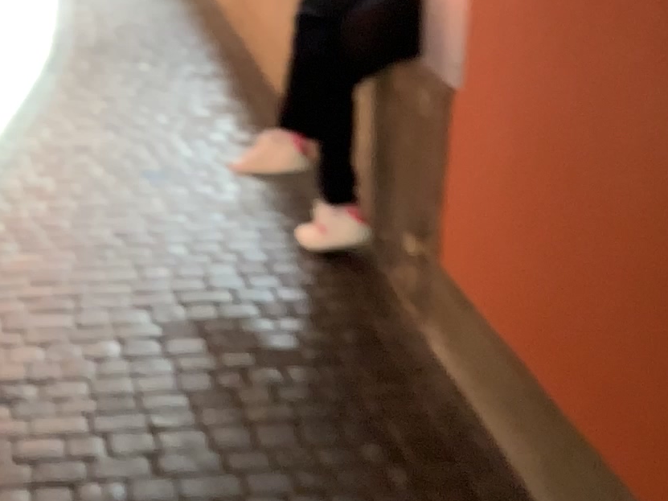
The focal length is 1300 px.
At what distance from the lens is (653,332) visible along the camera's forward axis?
2154 millimetres

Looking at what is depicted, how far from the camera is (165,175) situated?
4601 millimetres

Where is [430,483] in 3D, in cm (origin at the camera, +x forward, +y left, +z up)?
(267, -19, -46)

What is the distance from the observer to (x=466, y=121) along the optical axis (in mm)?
3065

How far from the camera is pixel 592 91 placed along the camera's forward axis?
2325 millimetres

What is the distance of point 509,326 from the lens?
286cm

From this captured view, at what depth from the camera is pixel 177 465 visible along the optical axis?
2.69m

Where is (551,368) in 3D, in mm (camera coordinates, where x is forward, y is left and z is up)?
(2601, -409, -222)

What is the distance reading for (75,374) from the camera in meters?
3.06

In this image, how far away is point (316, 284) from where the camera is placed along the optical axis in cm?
365

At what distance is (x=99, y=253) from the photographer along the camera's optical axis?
3.82m
